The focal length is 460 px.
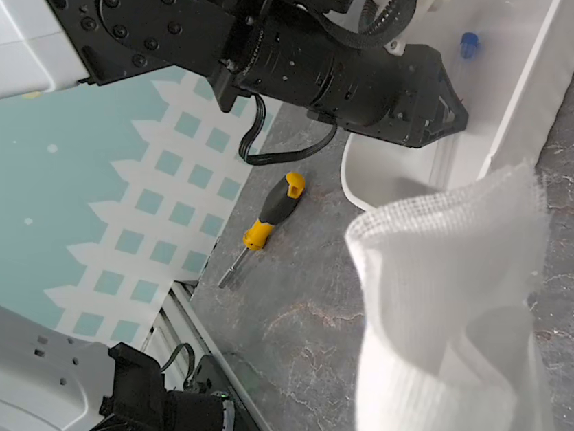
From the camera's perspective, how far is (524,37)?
352 mm

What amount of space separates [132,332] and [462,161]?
24.04 inches

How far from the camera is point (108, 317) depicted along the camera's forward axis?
79.2 cm

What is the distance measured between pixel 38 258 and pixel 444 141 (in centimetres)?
58.2

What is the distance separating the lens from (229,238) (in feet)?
2.349

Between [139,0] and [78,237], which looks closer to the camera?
[139,0]

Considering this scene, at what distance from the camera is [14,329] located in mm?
405

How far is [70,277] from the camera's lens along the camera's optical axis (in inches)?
29.87

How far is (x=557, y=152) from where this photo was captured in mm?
297

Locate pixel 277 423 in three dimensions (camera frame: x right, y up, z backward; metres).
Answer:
(-0.003, -0.182, -0.475)

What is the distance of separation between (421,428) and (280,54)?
0.240 meters

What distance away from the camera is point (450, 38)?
41.2cm

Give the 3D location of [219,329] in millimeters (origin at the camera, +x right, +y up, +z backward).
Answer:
(-75, -131, -641)

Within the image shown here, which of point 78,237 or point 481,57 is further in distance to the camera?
point 78,237

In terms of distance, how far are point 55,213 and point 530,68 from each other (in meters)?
0.654

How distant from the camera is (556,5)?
260 millimetres
